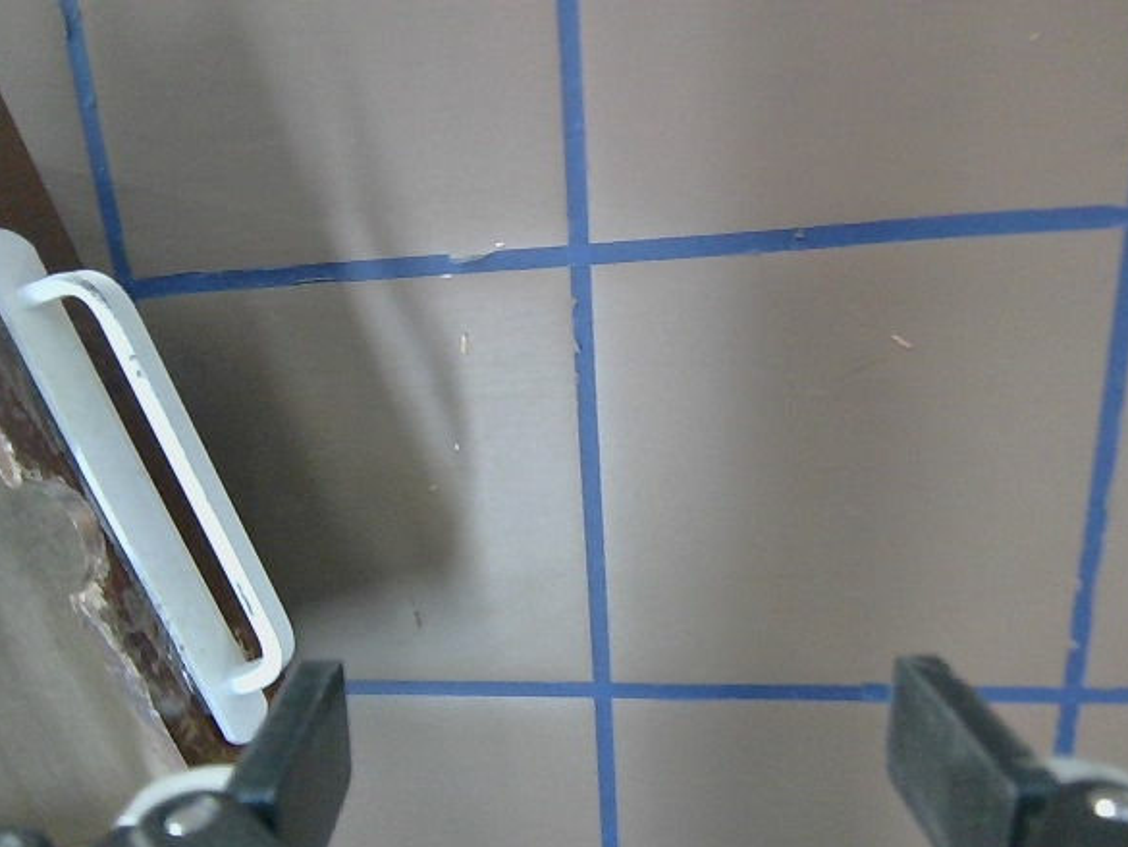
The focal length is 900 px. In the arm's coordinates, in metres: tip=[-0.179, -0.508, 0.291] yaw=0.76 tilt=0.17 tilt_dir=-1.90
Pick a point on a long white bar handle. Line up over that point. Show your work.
Long white bar handle: at (27, 298)
Where the gripper would land: (681, 370)
Gap right in the picture ~ -0.211 m
Gap up in the picture ~ 0.053 m
Picture right, in the arm's axes = (cos(yaw), sin(yaw)) = (cos(0.76), sin(0.76)) = (0.725, 0.689)
Picture up, in the arm's axes = (-sin(yaw), cos(yaw)) = (-0.689, 0.725)
Move = gap right * picture right + gap up * picture up = -0.211 * (0.725, 0.689) + 0.053 * (-0.689, 0.725) = (-0.189, -0.107) m
Goal = tip + move = (-0.179, -0.508) + (-0.189, -0.107) = (-0.368, -0.615) m
Length of the move = sqrt((-0.189)**2 + (-0.107)**2) = 0.217 m
Lined up before the move (within 0.02 m)? 0.217 >= 0.02, so no
